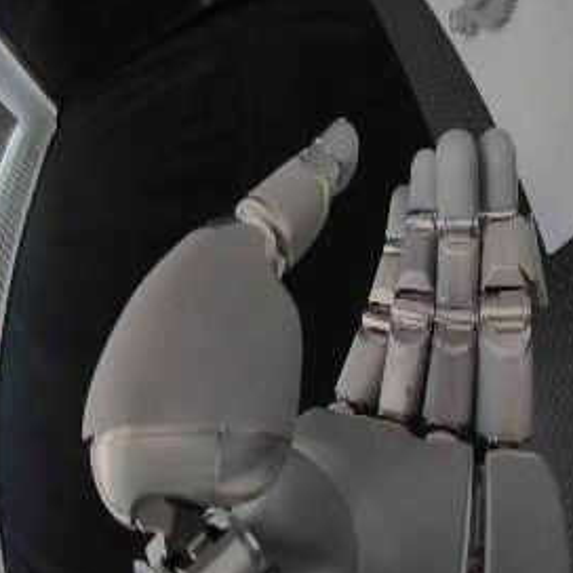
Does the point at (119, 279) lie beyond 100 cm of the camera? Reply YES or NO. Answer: YES
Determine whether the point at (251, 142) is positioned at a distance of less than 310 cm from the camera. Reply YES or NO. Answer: YES
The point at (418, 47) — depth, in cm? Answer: about 27.2 cm
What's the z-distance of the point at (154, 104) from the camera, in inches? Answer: about 55.8 in
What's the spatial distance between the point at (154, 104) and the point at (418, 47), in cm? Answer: about 158.9 cm
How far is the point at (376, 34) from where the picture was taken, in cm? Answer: about 126.9 cm
